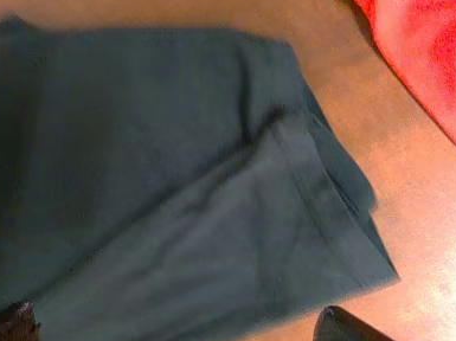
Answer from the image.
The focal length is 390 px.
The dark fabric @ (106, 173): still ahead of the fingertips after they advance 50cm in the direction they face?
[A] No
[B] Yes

[A]

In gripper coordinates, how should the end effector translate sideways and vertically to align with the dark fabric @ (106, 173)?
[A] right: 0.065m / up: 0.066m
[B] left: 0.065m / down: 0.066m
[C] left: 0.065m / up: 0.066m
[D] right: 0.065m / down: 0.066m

[B]

